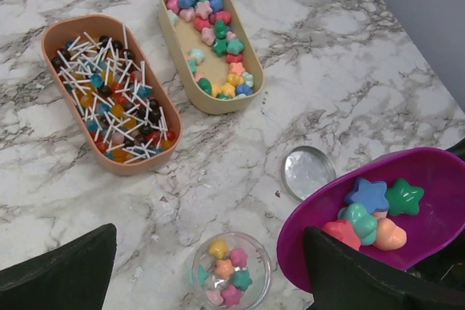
hand lateral shift for the round silver lid ... right 0.130 m
TCP to the purple scoop along tool axis ... 0.042 m
the purple scoop left/right of gripper ... right
the beige tray at x=185, y=35 left or right of hand ... left
